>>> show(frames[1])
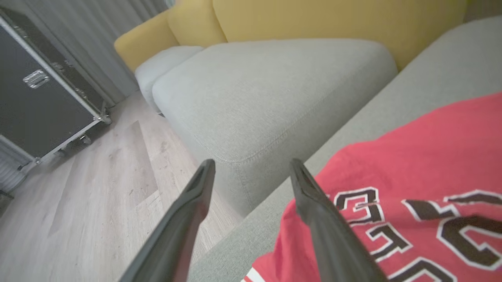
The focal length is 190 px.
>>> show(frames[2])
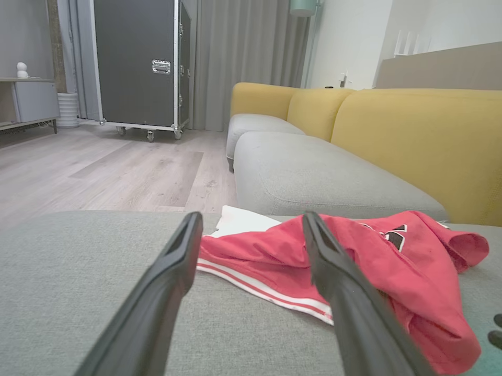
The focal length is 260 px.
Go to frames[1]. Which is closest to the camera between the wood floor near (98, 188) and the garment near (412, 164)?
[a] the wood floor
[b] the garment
b

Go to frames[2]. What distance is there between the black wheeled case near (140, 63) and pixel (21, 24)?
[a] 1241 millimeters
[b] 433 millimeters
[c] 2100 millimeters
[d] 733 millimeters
a

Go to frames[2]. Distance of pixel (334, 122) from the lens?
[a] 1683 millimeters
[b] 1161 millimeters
a

